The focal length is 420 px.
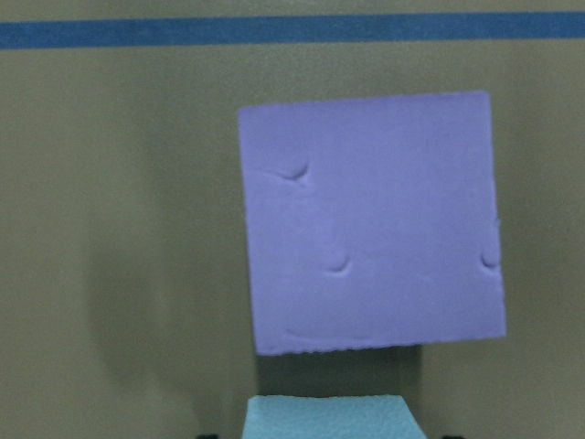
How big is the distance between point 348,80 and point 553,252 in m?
0.103

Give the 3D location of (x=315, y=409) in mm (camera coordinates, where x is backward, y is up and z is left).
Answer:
(-150, -68, -8)

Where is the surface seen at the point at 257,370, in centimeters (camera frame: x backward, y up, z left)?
(-16.2, -5.9, 1.4)

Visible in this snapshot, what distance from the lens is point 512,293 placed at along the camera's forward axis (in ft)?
0.533

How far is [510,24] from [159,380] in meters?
0.191

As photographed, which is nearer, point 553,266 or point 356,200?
point 356,200

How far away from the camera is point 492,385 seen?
16.3 cm

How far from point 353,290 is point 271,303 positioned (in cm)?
2.0

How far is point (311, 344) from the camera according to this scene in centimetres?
10.1

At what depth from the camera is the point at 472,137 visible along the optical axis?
10.0cm

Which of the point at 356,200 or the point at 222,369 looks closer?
the point at 356,200

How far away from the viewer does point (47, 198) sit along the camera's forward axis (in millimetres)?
160

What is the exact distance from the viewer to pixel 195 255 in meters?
0.160

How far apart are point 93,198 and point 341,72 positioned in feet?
0.345

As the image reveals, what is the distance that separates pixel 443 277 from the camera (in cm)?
10.1

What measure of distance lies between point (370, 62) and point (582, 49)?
0.082 m

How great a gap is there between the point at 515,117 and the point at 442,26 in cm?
4.4

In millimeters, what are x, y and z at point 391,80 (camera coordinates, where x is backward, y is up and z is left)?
(-160, 52, -38)

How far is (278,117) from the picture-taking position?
0.100 meters

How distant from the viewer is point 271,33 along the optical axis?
0.159 meters

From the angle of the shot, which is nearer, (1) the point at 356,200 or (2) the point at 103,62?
(1) the point at 356,200
